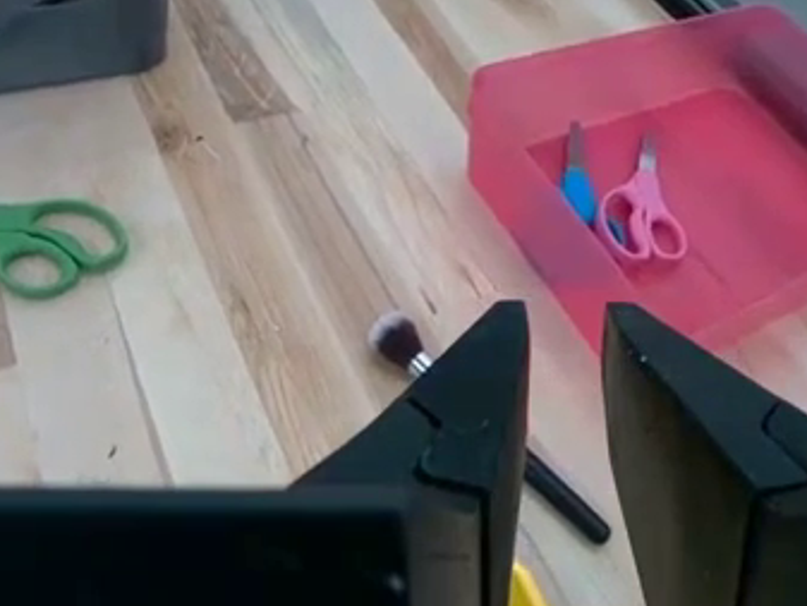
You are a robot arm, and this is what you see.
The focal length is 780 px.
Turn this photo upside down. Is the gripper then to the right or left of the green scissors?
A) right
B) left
B
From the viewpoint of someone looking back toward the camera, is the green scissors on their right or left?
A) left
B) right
B
